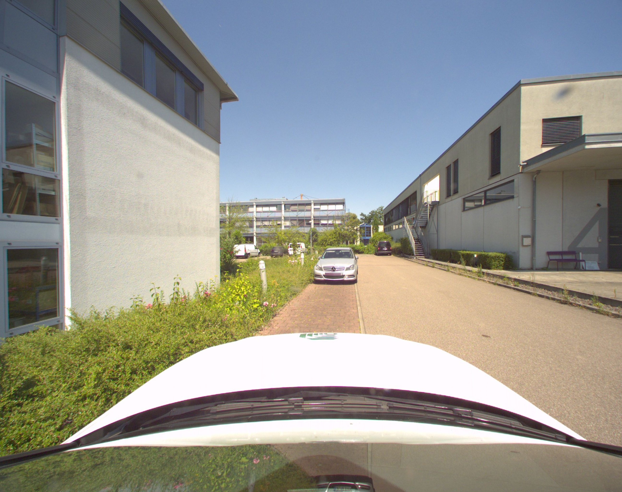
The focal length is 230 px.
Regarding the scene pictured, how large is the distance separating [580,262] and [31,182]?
1959cm

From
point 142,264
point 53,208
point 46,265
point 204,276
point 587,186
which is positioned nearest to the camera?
point 53,208

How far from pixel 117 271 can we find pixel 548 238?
17.5 meters

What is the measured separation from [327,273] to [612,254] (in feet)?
45.8

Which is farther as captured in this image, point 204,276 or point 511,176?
point 511,176

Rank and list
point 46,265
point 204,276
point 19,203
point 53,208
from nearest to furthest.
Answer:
point 19,203 → point 53,208 → point 46,265 → point 204,276

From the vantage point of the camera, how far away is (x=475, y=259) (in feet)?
43.8

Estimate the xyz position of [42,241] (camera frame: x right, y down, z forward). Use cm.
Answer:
(-582, -7, 497)

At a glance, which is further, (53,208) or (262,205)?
(262,205)

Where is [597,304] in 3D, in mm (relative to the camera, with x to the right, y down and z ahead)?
(6465, 1339, 5326)

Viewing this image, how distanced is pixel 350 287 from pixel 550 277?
7885mm

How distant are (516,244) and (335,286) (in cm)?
999

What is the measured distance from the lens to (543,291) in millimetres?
6989

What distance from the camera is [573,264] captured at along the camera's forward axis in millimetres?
11139

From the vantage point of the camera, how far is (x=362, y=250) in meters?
33.5

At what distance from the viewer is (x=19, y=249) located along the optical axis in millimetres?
4632

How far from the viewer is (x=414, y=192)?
3012cm

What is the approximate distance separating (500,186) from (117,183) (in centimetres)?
1723

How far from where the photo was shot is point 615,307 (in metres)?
5.24

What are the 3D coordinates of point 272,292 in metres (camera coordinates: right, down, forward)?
(-1.01, 1.10, 5.45)

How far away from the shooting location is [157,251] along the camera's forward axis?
7.57 metres

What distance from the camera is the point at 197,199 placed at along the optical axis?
9.43 meters

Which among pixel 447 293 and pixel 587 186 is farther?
pixel 587 186
